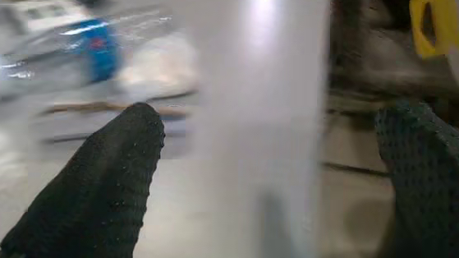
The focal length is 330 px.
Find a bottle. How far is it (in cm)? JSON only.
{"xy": [76, 56], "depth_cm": 27.7}
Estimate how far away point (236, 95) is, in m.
0.294
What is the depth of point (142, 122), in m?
0.086
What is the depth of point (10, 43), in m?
0.307
